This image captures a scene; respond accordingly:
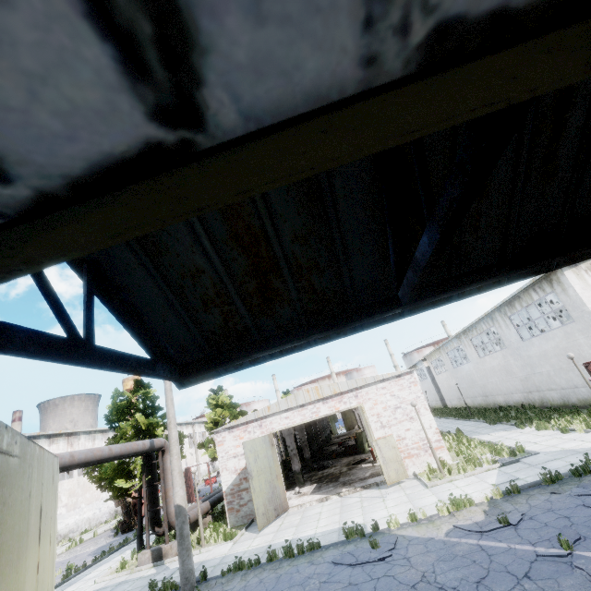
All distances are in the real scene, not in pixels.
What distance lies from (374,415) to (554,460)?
779 centimetres

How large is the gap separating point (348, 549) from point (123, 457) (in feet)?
37.0

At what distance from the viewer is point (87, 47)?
0.25 m

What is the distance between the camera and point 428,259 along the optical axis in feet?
3.90

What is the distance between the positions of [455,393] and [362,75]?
46159 mm

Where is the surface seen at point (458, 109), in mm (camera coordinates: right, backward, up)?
(210, -380, 239)

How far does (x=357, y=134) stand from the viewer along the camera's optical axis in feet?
1.22

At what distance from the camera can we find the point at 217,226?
1.42 meters

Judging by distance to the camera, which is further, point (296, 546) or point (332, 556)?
point (296, 546)

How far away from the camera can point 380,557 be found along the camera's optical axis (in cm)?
836

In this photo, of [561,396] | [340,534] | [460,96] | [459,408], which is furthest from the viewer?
[459,408]

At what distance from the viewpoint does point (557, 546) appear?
6641 mm

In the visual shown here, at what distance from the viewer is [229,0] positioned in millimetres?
251

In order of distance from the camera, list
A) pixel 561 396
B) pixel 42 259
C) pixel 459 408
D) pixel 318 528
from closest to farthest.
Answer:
pixel 42 259, pixel 318 528, pixel 561 396, pixel 459 408

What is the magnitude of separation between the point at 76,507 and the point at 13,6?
4316 centimetres

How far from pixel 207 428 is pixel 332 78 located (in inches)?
1390

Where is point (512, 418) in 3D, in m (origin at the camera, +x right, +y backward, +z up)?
(16.02, -21.77, -9.08)

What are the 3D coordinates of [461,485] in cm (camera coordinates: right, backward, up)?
(678, -1208, -776)

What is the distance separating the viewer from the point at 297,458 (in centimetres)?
2181

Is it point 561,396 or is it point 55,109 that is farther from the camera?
point 561,396

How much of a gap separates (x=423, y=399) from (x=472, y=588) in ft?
37.1

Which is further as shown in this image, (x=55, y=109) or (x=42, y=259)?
(x=42, y=259)

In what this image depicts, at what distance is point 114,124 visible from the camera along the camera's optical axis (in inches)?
12.4
